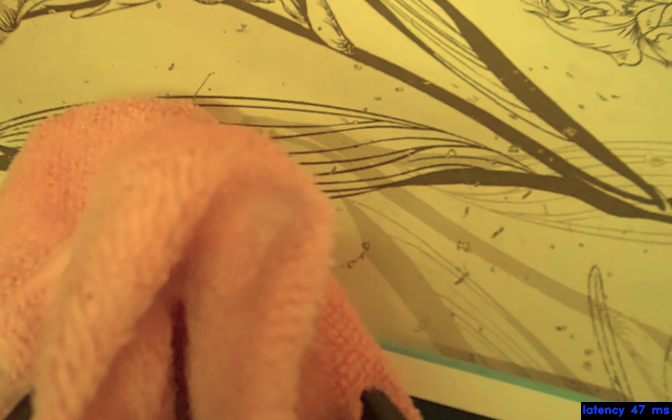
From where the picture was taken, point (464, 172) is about 0.173 meters away.
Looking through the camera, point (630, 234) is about 0.184 meters away.
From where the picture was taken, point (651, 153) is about 0.199 meters away.
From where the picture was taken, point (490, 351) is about 0.155 meters away.
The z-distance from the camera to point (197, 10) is 0.161 meters.
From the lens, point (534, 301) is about 0.165 meters away.
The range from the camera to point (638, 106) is 0.205 meters.
